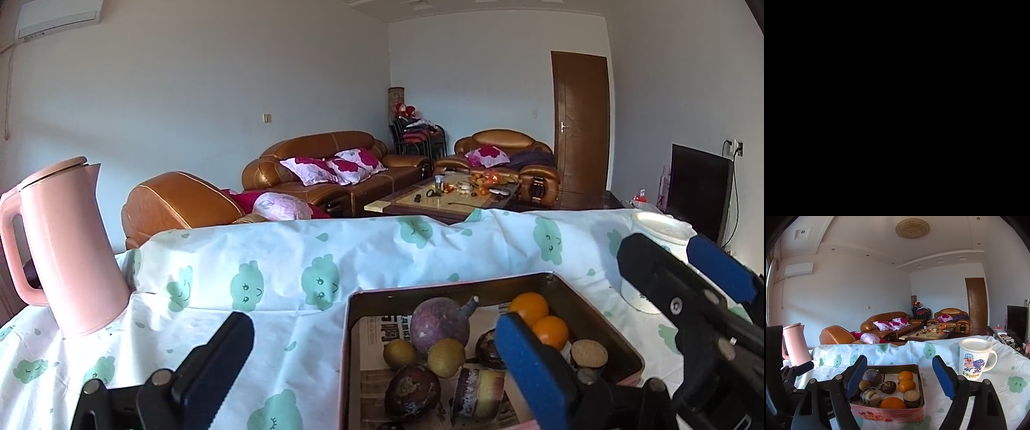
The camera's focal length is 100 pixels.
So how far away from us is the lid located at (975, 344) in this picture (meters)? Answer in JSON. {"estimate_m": 0.22}
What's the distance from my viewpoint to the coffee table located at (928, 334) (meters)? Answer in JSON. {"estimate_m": 1.80}
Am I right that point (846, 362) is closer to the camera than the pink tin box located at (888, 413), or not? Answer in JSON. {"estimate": false}
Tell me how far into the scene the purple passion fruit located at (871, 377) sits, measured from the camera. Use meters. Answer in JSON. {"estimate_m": 0.23}
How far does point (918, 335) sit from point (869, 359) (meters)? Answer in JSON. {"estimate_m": 1.56}
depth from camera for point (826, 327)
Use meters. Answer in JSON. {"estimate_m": 1.97}
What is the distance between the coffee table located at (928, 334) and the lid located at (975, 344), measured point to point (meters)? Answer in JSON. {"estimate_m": 1.62}
